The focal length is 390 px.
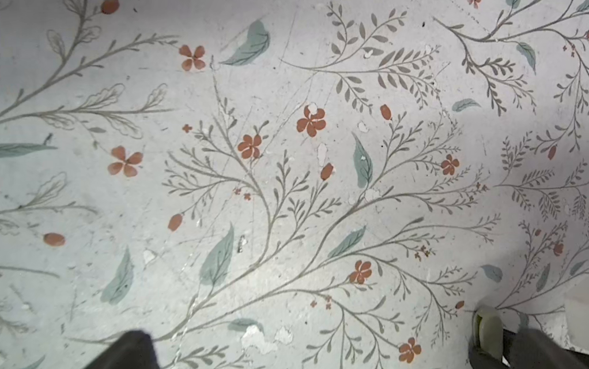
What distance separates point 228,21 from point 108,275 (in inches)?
4.92

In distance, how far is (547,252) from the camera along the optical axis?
11.66 inches

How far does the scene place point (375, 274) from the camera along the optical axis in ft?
0.81

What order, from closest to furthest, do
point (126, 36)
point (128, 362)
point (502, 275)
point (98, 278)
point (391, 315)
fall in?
point (128, 362)
point (126, 36)
point (98, 278)
point (391, 315)
point (502, 275)

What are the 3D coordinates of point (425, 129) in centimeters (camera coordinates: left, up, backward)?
(-8.2, 3.3, -23.4)

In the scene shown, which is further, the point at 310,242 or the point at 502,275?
the point at 502,275

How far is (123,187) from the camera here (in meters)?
0.19

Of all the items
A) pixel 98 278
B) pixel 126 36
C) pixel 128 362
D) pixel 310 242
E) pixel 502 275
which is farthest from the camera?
pixel 502 275

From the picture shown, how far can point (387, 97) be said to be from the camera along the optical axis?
0.724 ft

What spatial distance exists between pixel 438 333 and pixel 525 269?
8.7 centimetres

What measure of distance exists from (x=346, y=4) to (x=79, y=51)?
127 millimetres

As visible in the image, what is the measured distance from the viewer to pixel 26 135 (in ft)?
0.58

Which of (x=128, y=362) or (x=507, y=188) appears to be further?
(x=507, y=188)

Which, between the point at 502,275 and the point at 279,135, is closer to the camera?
the point at 279,135

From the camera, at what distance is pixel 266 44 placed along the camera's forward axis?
0.19 meters

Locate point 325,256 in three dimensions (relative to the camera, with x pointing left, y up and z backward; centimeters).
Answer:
(-1.9, -3.8, -23.4)

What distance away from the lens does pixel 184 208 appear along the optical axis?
203 mm

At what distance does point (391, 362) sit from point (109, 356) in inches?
8.57

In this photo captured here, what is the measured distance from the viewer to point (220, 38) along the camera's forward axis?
7.34 inches

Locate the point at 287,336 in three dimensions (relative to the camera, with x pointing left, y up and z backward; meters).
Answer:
(0.003, -0.081, -0.240)

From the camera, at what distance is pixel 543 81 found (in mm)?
254

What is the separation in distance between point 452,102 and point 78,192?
20.7cm

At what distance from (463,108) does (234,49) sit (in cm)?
14.8
